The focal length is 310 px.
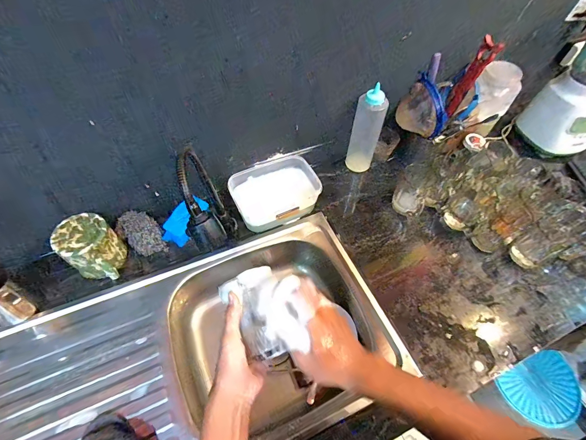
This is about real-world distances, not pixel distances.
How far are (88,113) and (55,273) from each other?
33.2 centimetres

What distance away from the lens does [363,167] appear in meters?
0.825

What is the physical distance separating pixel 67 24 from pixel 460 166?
859 millimetres

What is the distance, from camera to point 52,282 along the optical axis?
24.77 inches

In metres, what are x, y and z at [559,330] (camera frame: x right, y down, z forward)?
(0.545, 0.226, 0.627)

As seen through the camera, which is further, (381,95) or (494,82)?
(494,82)

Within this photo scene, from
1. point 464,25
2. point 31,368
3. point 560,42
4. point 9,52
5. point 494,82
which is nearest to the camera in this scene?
point 9,52

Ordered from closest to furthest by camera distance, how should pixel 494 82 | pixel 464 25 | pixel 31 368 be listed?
1. pixel 31 368
2. pixel 464 25
3. pixel 494 82

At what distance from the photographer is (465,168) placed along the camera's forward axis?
75.2cm

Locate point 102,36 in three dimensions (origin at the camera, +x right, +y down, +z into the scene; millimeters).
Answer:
(-345, -332, 556)

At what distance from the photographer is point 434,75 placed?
66.0 cm

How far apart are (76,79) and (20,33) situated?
94 mm

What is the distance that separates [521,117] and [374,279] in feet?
2.299

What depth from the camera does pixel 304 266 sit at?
76.6cm

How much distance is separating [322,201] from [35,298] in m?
0.643

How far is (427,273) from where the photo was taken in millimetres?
681

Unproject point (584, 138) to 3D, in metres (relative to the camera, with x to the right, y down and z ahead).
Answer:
(0.796, -0.223, 0.837)

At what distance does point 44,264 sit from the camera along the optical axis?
0.618 m

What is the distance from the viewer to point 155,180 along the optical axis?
682 mm

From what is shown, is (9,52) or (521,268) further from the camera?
(521,268)

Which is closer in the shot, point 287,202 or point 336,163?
point 287,202

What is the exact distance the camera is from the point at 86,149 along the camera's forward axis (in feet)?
2.053

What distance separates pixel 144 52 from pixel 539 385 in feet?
5.251
